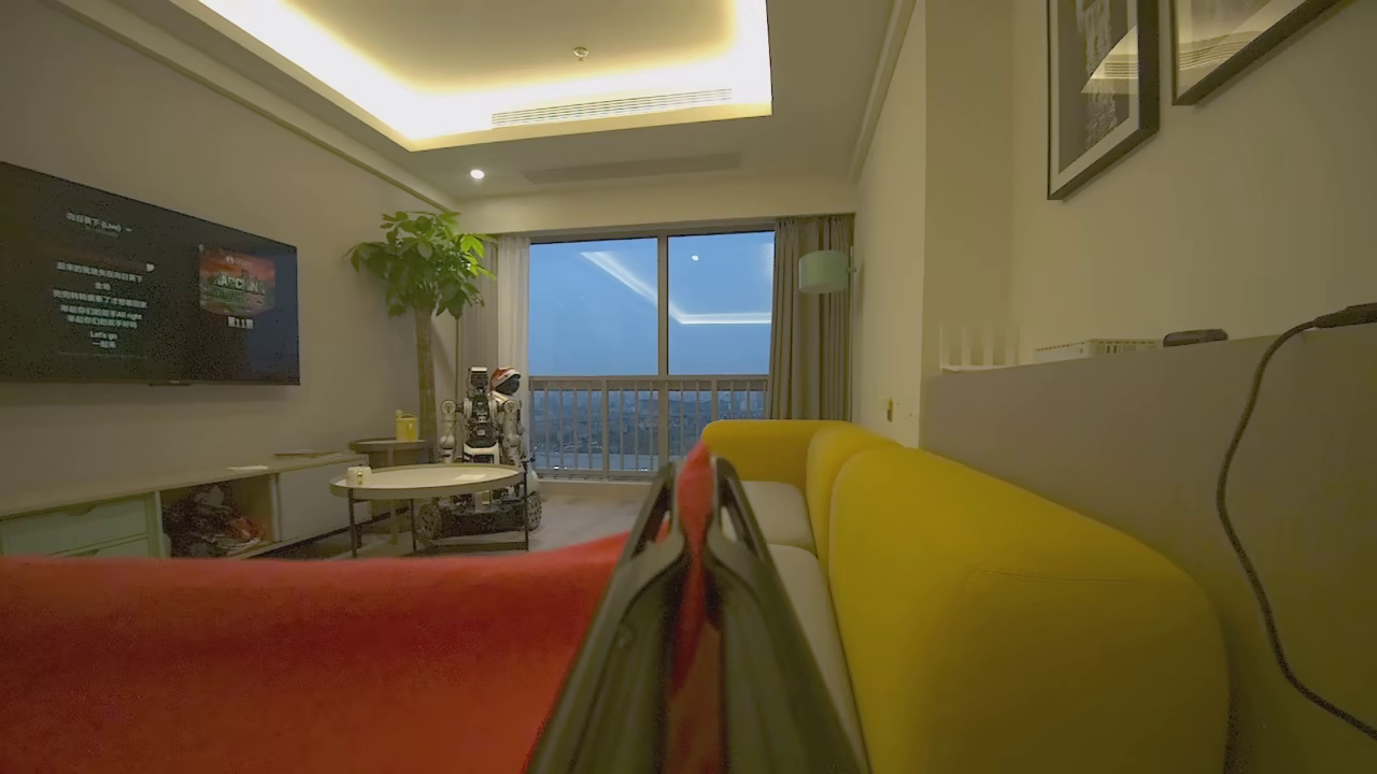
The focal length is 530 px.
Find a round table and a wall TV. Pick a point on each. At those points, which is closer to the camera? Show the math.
Round table: at (430, 481), depth ≈ 227.1 cm
Wall TV: at (141, 284), depth ≈ 205.5 cm
Comparison: 205.5 < 227.1
Closer to the camera: wall TV
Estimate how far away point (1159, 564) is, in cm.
52.5
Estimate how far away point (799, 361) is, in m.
3.817
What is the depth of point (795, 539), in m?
1.816
